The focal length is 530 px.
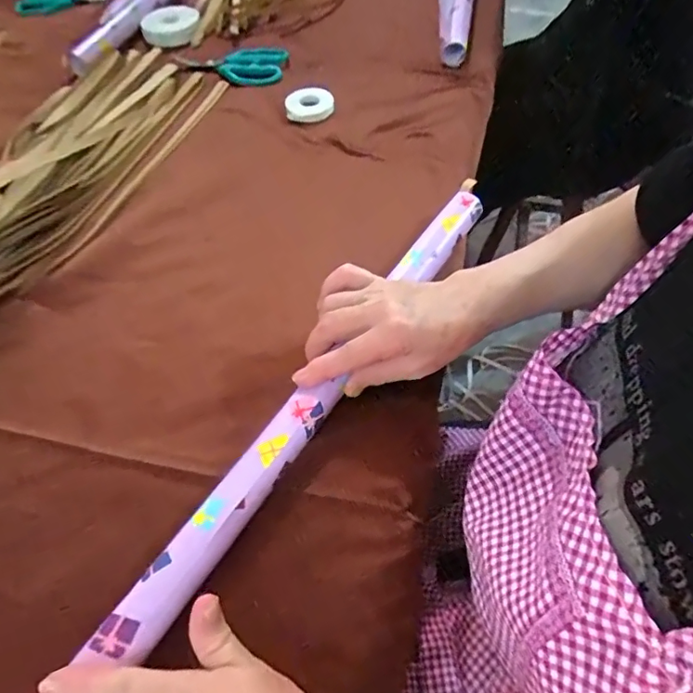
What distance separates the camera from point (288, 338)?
470 mm

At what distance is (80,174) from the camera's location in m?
0.566

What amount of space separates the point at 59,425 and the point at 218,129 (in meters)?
0.380

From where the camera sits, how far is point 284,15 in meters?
0.767

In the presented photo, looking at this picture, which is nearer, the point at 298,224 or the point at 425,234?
the point at 425,234

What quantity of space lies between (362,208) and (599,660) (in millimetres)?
435

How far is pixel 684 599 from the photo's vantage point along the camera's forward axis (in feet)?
0.601

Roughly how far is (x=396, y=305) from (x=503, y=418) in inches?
4.34

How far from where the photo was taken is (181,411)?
421 millimetres

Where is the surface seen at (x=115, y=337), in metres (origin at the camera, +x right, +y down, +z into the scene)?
(-0.200, -0.008, 0.463)

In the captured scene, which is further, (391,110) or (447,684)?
(391,110)

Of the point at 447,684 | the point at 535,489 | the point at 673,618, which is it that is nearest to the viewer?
the point at 673,618

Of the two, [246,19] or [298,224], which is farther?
[246,19]

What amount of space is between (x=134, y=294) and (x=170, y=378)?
0.100 meters

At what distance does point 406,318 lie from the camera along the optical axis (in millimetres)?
367

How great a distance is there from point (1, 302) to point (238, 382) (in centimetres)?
22.6

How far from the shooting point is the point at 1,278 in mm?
474

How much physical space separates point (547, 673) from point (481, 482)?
11.3cm

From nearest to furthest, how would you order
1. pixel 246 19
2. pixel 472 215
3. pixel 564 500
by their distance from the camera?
pixel 564 500, pixel 472 215, pixel 246 19

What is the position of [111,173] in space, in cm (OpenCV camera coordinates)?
(-25.7, -19.0, 58.4)

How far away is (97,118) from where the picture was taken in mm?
613

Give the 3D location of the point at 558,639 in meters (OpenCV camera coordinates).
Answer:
(0.089, 0.123, 0.223)

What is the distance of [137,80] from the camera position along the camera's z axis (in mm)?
664
